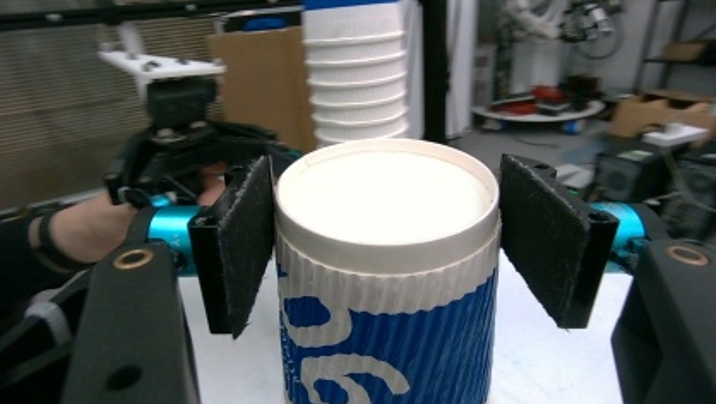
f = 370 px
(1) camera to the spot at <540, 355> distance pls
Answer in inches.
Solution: 13.4
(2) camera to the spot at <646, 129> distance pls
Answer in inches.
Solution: 62.4
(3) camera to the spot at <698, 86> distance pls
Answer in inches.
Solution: 102.6
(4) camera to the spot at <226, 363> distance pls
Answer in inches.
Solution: 14.2
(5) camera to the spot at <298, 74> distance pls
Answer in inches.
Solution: 76.0
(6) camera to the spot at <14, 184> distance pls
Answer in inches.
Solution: 87.9
